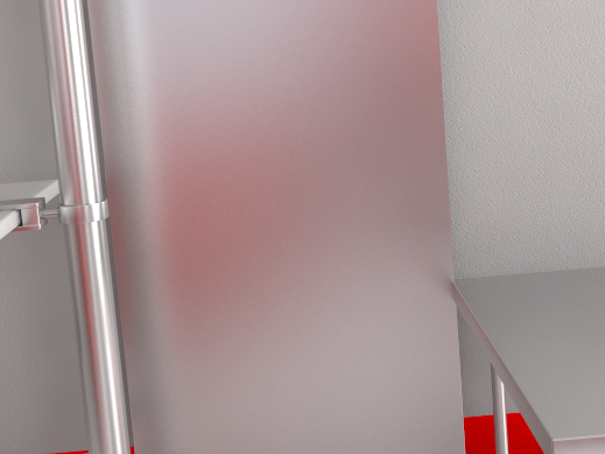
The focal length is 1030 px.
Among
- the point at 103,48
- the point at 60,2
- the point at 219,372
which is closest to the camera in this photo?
the point at 60,2

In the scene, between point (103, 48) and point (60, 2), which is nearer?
point (60, 2)

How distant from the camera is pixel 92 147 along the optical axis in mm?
1541

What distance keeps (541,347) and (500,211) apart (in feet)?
1.53

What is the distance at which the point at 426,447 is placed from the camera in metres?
1.92

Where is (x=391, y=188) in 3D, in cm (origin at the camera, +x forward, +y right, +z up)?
(182, 16, 7)

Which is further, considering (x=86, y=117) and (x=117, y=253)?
(x=117, y=253)

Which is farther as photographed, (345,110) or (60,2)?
(345,110)

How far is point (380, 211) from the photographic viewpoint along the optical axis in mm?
1831

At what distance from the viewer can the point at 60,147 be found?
5.02 feet

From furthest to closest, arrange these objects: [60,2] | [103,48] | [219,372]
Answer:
[219,372] > [103,48] > [60,2]

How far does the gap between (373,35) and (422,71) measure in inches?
4.2

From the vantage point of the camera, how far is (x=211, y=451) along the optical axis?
6.28ft

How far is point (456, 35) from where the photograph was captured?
6.04ft

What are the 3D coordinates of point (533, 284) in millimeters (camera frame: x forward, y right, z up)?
(1807, 402, -99)

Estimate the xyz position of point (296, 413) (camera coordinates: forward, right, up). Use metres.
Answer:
(1.90, -0.01, -0.34)

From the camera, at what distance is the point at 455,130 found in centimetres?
187

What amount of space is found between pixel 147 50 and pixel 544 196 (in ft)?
2.52

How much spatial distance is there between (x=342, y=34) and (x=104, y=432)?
76 cm

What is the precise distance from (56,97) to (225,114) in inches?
14.2

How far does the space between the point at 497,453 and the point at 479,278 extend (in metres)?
0.32

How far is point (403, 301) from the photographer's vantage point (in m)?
1.87

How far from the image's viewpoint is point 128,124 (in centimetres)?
179
